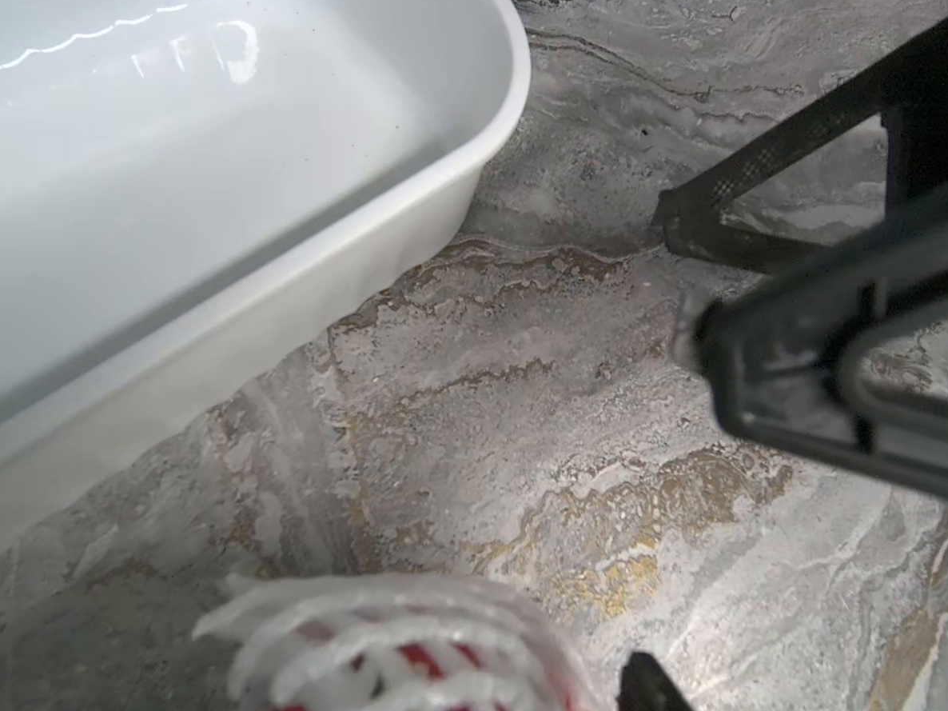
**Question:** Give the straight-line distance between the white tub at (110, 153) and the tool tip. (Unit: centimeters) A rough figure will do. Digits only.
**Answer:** 20

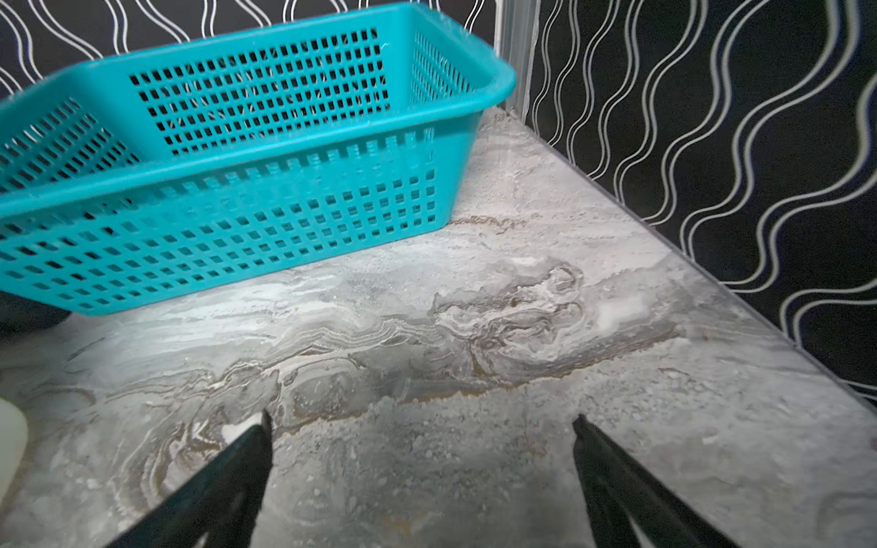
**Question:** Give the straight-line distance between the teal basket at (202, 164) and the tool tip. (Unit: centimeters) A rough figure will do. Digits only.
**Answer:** 15

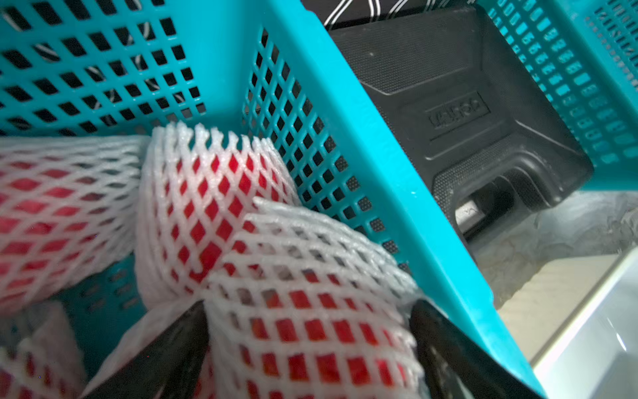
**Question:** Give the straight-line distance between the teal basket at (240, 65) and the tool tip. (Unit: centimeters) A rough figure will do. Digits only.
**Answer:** 15

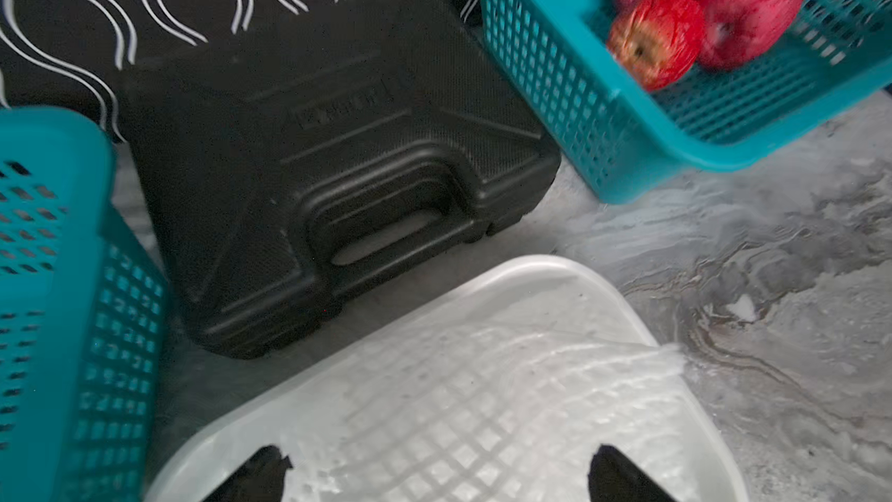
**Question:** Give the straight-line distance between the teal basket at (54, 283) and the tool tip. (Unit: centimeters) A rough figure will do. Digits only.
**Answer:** 15

